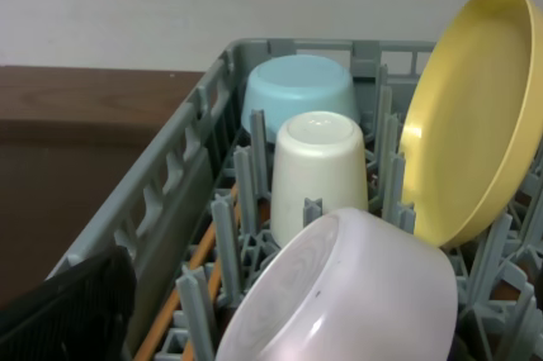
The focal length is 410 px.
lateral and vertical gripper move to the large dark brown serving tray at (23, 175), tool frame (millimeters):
303 to the left, 136 down
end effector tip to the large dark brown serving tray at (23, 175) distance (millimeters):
430
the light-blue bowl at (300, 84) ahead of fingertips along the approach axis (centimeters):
27.8
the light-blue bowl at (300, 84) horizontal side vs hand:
left
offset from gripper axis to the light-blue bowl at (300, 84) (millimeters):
27 to the left, 43 down
